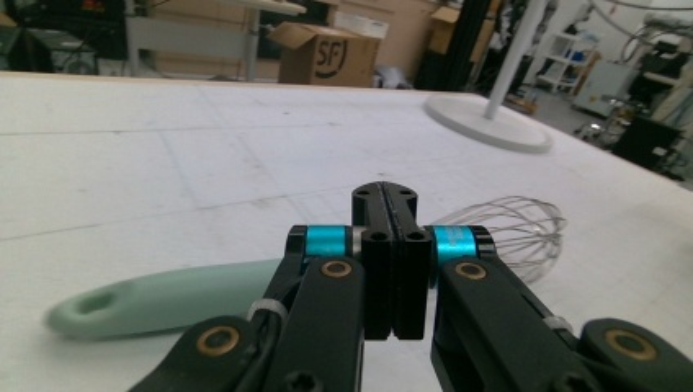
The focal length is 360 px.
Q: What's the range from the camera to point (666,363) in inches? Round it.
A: 2
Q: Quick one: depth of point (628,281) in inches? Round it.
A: 11
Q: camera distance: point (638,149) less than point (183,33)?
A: Nope
